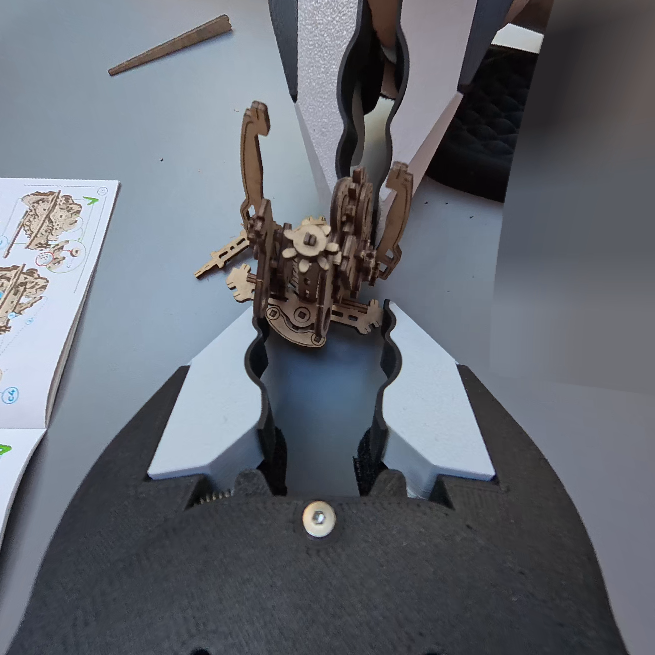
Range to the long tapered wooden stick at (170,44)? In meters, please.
That's 0.216 m.
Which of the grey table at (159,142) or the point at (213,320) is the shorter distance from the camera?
The point at (213,320) is closer.
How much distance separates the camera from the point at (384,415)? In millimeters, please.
Its depth is about 74 mm.
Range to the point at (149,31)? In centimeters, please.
The depth is 22.7 cm.
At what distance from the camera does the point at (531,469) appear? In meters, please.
I'd estimate 0.061 m.
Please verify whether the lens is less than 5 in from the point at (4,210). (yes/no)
No
